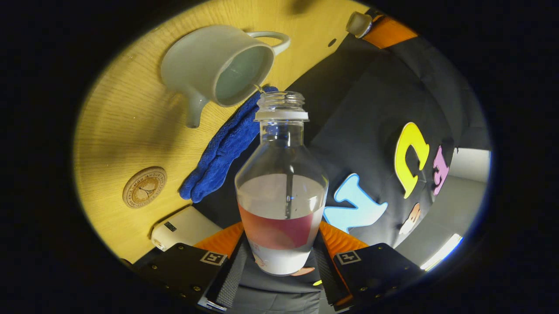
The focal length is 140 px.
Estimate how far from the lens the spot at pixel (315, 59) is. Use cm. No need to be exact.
roughly 35 centimeters

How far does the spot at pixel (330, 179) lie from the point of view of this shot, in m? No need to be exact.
roughly 0.41 meters

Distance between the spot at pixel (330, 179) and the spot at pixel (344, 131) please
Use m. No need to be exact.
roughly 0.18 meters

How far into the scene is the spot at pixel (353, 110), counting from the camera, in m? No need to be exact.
roughly 0.39 meters

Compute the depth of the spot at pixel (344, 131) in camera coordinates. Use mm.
roughly 399 millimeters

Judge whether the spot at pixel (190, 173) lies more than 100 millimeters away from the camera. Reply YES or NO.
YES

